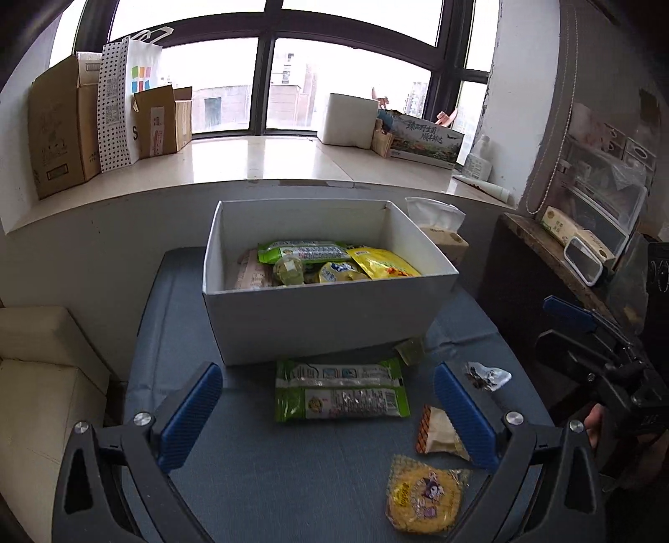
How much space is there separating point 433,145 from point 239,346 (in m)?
0.855

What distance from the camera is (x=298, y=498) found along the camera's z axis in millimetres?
185

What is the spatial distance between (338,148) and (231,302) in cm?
67.2

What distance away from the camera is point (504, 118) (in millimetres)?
552

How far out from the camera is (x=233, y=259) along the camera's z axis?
41.4 cm

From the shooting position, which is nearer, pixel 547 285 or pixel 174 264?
pixel 174 264

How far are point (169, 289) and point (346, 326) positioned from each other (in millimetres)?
292

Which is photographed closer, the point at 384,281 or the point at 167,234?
the point at 384,281

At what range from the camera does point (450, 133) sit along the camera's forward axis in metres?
0.703

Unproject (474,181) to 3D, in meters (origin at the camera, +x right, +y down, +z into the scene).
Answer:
(0.454, -0.341, 0.667)

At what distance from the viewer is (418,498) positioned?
0.177 m

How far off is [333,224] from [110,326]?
0.646 m

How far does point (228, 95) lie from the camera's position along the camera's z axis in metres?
0.679

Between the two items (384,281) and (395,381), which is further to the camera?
(395,381)

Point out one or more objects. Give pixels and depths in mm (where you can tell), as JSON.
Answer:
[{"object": "tissue pack", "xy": [439, 226], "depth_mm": 453}, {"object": "small orange-edged packet", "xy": [439, 432], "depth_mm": 235}, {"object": "cream cushion", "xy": [42, 376]}, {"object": "white box", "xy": [318, 318], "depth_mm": 264}, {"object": "jelly cup", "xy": [289, 267], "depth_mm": 354}, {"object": "green packet", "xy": [303, 251], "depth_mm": 378}]

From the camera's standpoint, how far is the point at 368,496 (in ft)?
0.635

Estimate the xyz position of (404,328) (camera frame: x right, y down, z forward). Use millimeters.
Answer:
(100, 52, 332)

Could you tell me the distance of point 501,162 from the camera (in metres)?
0.625
